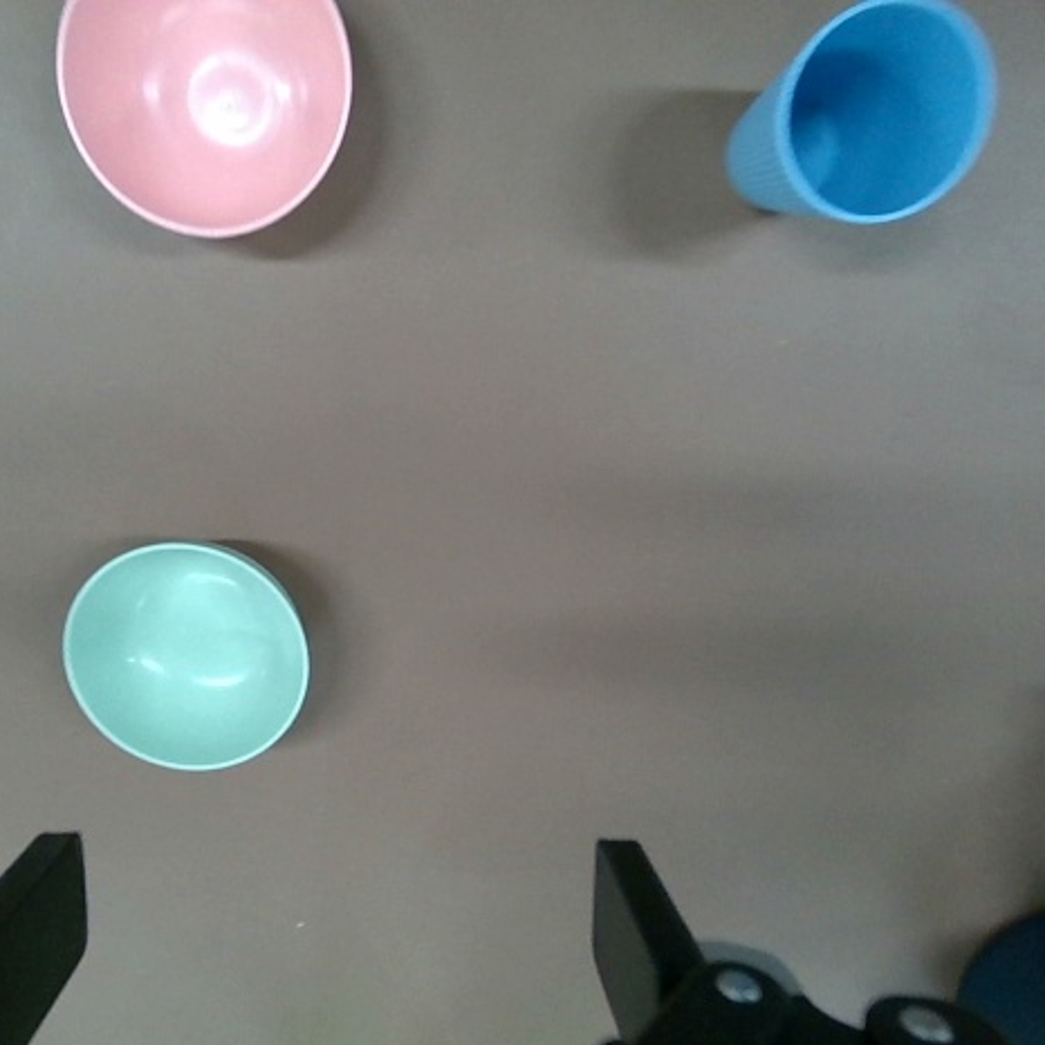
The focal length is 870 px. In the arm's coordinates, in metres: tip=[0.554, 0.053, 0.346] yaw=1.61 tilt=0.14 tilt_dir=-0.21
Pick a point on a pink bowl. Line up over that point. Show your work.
Pink bowl: at (207, 106)
Going straight down, the gripper lands at: (400, 494)
Gap right in the image ≈ -0.095 m
Gap up in the image ≈ 0.203 m
Image right, in the arm's axes = (cos(yaw), sin(yaw)) = (cos(1.61), sin(1.61)) = (-0.039, 0.999)
Image up, in the arm's axes = (-sin(yaw), cos(yaw)) = (-0.999, -0.039)
Move = gap right × image right + gap up × image up = -0.095 × (-0.039, 0.999) + 0.203 × (-0.999, -0.039) = (-0.199, -0.103) m
Goal = tip + move = (0.554, 0.053) + (-0.199, -0.103) = (0.355, -0.050) m
Distance to move = √((-0.199)² + (-0.103)²) = 0.224 m
Lined up before the move (within 0.02 m)? 0.224 ≥ 0.02, so no
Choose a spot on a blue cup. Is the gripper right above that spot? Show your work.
Blue cup: at (875, 122)
Going straight down, the gripper lands at: (400, 494)
Gap right in the image ≈ 0.227 m
Gap up in the image ≈ 0.186 m
Image right, in the arm's axes = (cos(yaw), sin(yaw)) = (cos(1.61), sin(1.61)) = (-0.039, 0.999)
Image up, in the arm's axes = (-sin(yaw), cos(yaw)) = (-0.999, -0.039)
Move = gap right × image right + gap up × image up = 0.227 × (-0.039, 0.999) + 0.186 × (-0.999, -0.039) = (-0.195, 0.220) m
Goal = tip + move = (0.554, 0.053) + (-0.195, 0.220) = (0.359, 0.273) m
Distance to move = √((-0.195)² + 0.220²) = 0.294 m
Lined up (within 0.02 m)? 0.294 ≥ 0.02, so no
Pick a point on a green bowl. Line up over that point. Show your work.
Green bowl: at (187, 655)
Going straight down, the gripper lands at: (400, 494)
Gap right in the image ≈ -0.131 m
Gap up in the image ≈ -0.099 m
Image right, in the arm's axes = (cos(yaw), sin(yaw)) = (cos(1.61), sin(1.61)) = (-0.039, 0.999)
Image up, in the arm's axes = (-sin(yaw), cos(yaw)) = (-0.999, -0.039)
Move = gap right × image right + gap up × image up = -0.131 × (-0.039, 0.999) + (-0.099) × (-0.999, -0.039) = (0.104, -0.127) m
Goal = tip + move = (0.554, 0.053) + (0.104, -0.127) = (0.658, -0.074) m
Distance to move = √(0.104² + (-0.127)²) = 0.164 m
Lined up before the move (within 0.02 m)? 0.164 ≥ 0.02, so no
